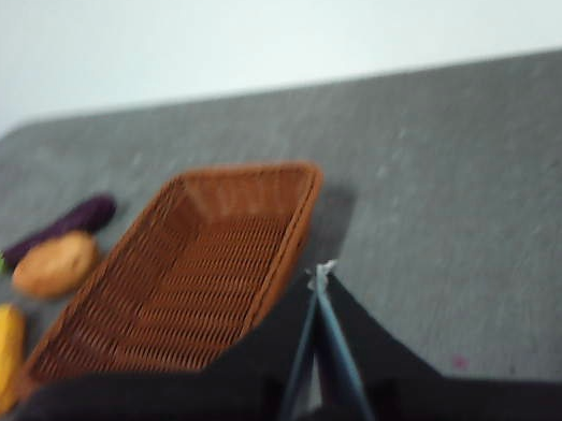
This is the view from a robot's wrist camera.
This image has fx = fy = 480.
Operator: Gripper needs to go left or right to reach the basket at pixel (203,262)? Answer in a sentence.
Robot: To line up with the basket at pixel (203,262), the gripper must shift left.
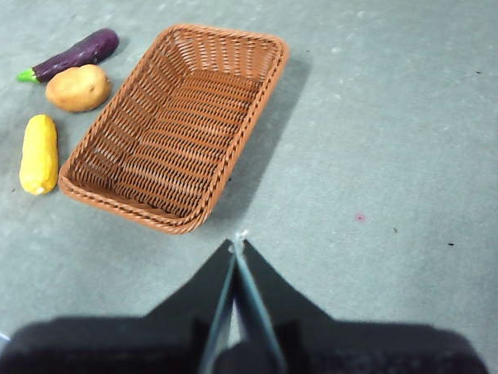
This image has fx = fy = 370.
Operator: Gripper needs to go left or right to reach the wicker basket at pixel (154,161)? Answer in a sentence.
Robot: To line up with the wicker basket at pixel (154,161), the gripper must shift left.
